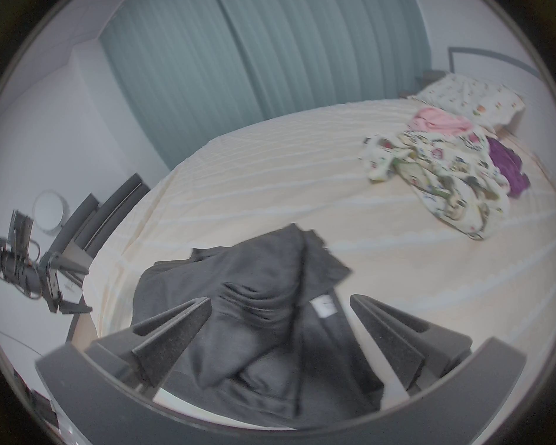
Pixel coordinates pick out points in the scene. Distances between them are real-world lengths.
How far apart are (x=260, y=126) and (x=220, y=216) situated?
2.883ft

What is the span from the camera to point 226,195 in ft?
1.180

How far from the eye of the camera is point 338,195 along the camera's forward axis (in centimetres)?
24.5

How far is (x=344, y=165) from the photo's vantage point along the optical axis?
0.298 m

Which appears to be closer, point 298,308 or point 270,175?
point 298,308

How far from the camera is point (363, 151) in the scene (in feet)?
0.965

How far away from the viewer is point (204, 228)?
29.6 centimetres

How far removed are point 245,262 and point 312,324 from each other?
96 mm

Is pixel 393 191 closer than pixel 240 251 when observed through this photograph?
No

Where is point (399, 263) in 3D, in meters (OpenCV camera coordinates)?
(0.137, 0.045, 0.141)

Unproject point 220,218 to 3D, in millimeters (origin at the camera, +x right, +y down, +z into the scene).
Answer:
(-117, -7, 299)

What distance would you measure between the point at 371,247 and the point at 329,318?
9.7 cm

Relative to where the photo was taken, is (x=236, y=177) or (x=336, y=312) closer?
(x=336, y=312)

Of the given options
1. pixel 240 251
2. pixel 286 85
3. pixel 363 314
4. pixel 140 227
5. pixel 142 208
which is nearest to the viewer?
pixel 363 314

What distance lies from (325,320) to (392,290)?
0.250ft

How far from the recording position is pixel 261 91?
1110 millimetres

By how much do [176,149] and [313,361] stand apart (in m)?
2.379

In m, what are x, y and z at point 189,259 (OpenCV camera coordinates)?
(-0.143, 0.060, 0.222)

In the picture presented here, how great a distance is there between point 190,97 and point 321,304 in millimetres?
1996

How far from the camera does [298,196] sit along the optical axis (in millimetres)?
272

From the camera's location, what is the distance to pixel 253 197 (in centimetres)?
31.4

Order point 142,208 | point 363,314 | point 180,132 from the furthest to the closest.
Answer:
point 180,132, point 142,208, point 363,314

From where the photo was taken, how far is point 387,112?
0.509 metres
